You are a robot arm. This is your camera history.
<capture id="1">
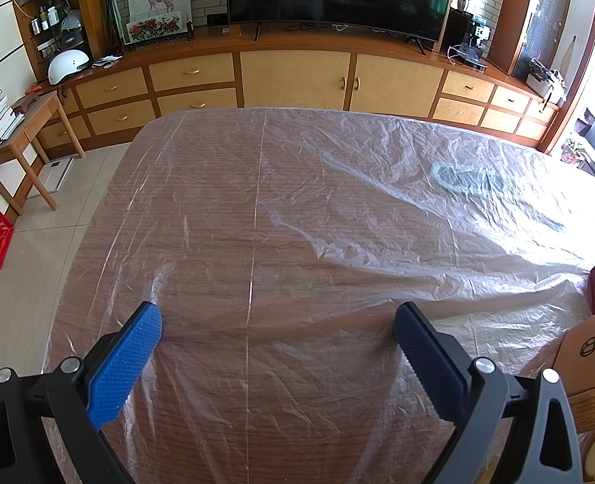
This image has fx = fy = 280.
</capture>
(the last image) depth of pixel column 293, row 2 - 101.9 centimetres
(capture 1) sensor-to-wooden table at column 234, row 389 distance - 9.0 centimetres
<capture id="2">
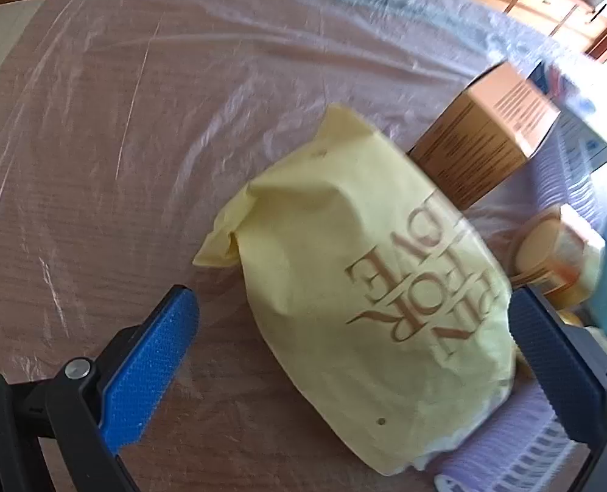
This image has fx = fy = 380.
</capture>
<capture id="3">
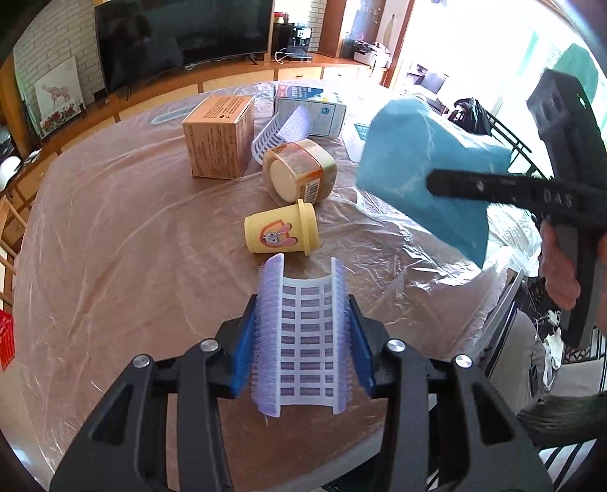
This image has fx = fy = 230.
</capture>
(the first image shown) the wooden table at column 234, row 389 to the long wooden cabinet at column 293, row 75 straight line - 141.6 centimetres
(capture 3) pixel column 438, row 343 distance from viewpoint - 13.3 centimetres
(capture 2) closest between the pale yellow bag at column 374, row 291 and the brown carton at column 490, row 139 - the pale yellow bag
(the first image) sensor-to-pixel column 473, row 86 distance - 128.7 centimetres
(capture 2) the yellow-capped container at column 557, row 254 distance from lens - 15.1 centimetres
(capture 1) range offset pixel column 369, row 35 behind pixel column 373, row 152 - 106.6 centimetres
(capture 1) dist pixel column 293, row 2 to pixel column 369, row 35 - 47.7 centimetres
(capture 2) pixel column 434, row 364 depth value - 11.2 centimetres
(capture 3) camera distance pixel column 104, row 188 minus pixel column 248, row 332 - 8.4 centimetres
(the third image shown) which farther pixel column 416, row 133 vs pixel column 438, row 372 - pixel column 416, row 133
